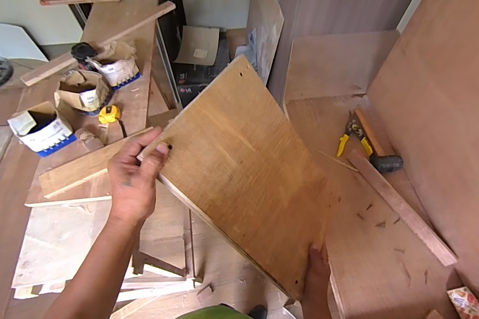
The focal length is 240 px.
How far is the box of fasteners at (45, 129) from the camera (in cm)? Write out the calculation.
Edges: (19, 140), (62, 117)
Real span: about 15.6 cm
Span in pixels = sqrt((62 - 19)^2 + (140 - 117)^2) = 49 px
Depth = focal length * real span / span in pixels = 240 * 15.6 / 49 = 76.4 cm
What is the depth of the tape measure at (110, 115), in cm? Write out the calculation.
Edges: (98, 115), (120, 115)
Real span: about 8.0 cm
Span in pixels = 120 - 98 = 22 px
Depth = focal length * real span / span in pixels = 240 * 8.0 / 22 = 87.3 cm
